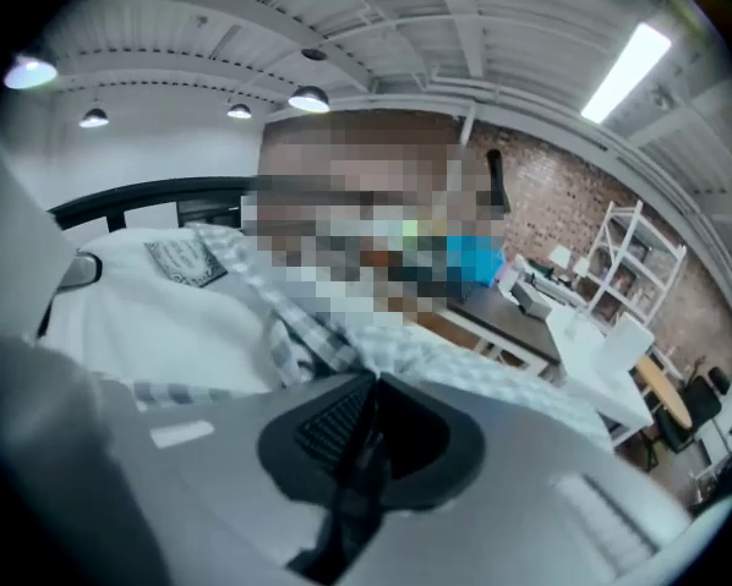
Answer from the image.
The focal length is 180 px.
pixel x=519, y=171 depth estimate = 1.6 metres
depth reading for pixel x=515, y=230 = 1.9 metres
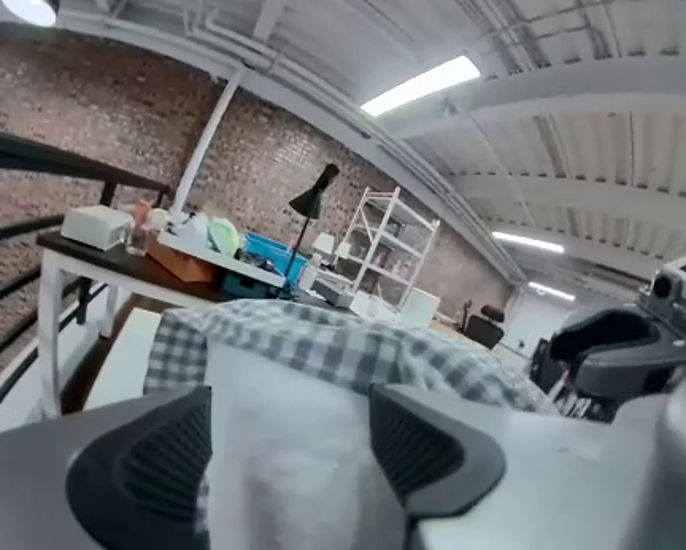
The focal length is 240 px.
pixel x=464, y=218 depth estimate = 4.4 metres
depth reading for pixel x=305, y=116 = 2.6 metres
